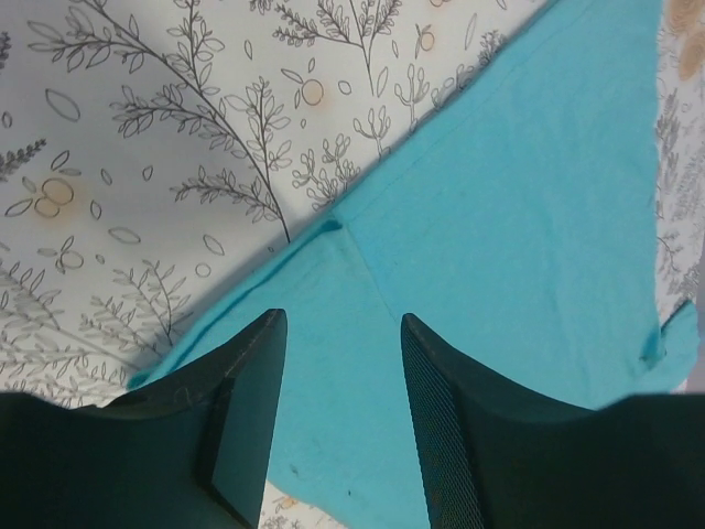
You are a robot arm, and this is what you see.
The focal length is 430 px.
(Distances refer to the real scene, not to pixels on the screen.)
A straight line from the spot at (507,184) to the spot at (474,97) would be 0.058 metres long.
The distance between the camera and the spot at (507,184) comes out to 0.234 metres.
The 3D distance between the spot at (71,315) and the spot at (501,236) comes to 0.216 metres.
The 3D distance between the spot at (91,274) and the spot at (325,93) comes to 0.109 metres.
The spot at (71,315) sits 0.156 metres from the camera.
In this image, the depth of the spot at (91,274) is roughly 0.153 metres.
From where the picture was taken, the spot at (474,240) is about 0.240 metres away.
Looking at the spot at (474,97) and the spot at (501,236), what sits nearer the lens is the spot at (474,97).
